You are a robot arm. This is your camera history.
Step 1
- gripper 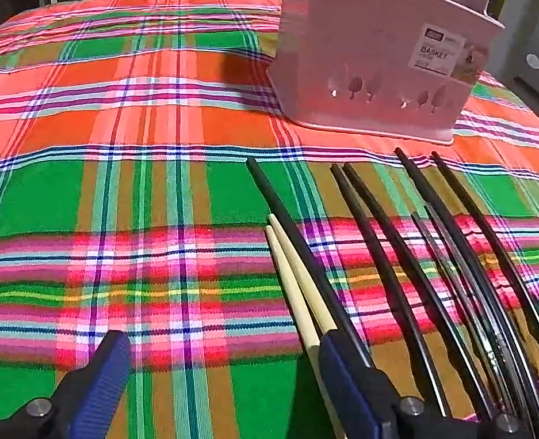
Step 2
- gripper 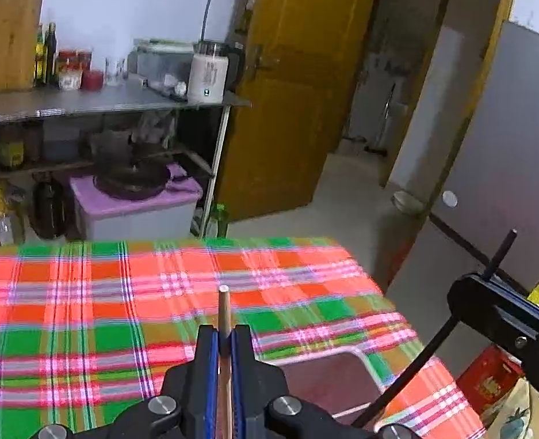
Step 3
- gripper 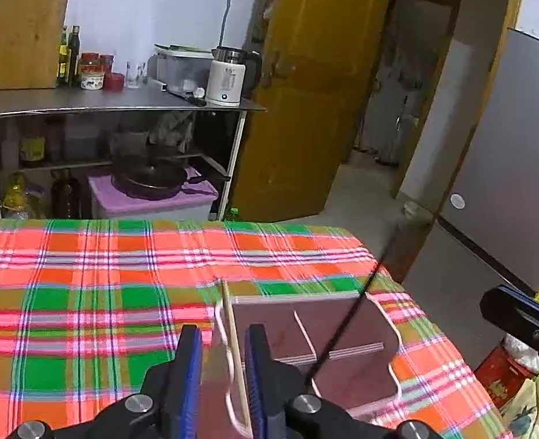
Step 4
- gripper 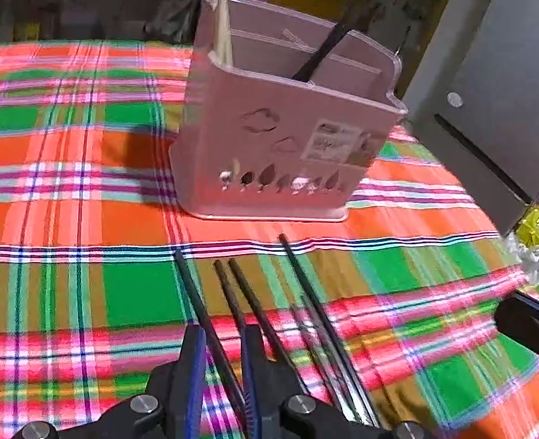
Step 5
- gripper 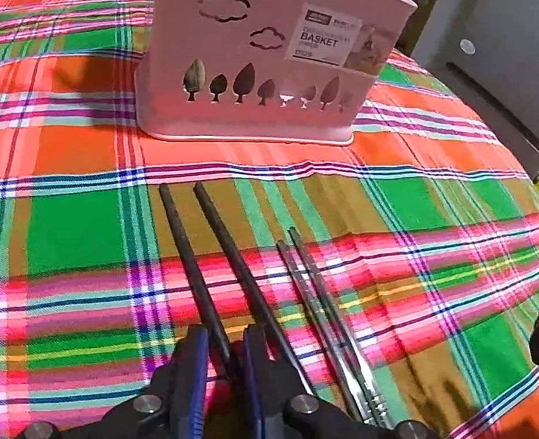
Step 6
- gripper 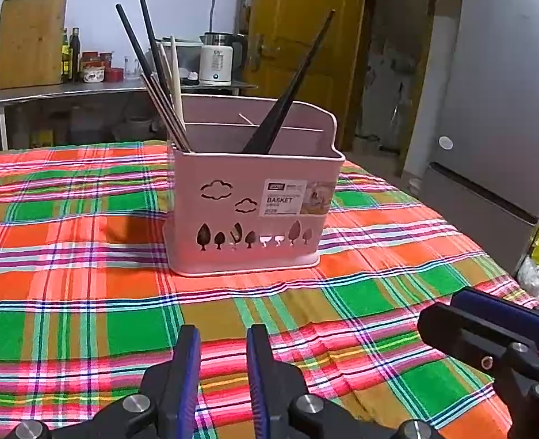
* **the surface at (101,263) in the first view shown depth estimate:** 135 mm
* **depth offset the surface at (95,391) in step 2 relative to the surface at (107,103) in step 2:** -807 mm
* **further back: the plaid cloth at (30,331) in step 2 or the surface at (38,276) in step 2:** the surface at (38,276) in step 2
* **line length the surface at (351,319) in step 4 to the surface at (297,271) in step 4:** 51 mm
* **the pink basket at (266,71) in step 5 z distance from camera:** 183 mm
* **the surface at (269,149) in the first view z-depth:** 203 mm
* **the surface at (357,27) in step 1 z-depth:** 184 mm
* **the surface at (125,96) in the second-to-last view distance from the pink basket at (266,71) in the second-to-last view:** 93 mm
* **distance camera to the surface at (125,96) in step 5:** 206 mm
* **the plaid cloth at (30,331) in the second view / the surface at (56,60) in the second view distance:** 1292 mm
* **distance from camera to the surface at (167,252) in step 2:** 535 mm
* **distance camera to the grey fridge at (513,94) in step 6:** 945 mm
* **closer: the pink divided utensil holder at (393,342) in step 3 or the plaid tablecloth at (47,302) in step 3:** the pink divided utensil holder
